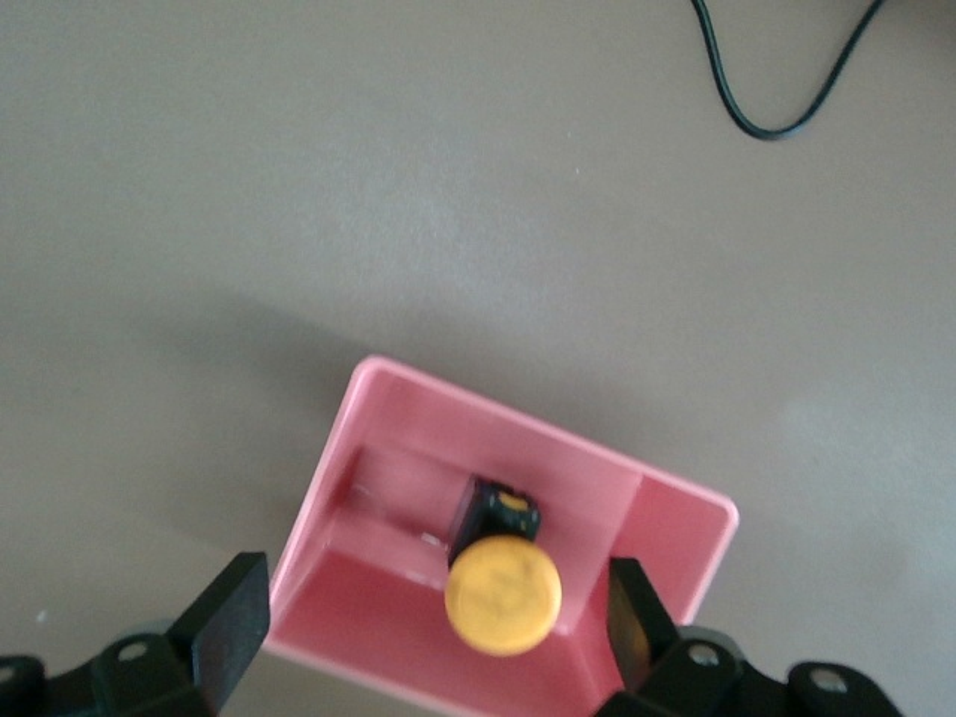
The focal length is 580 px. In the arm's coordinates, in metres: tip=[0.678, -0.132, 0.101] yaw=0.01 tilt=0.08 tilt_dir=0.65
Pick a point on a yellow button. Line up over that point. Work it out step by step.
Yellow button: at (505, 589)
Going straight down, the gripper lands at: (441, 476)
Error right in the image ≈ 0.021 m
Error up in the image ≈ -0.018 m
Image right, in the arm's axes = (cos(yaw), sin(yaw)) = (cos(0.01), sin(0.01)) = (1.000, 0.010)
Image up, in the arm's axes = (-sin(yaw), cos(yaw)) = (-0.010, 1.000)
Move = error right × image right + error up × image up = 0.021 × (1.000, 0.010) + (-0.018) × (-0.010, 1.000) = (0.021, -0.018) m
New position = tip + move = (0.678, -0.132) + (0.021, -0.018) = (0.699, -0.150) m
Distance to move = √(0.021² + (-0.018)²) = 0.028 m
Lined up to begin with (within 0.02 m)? 0.028 ≥ 0.02, so no
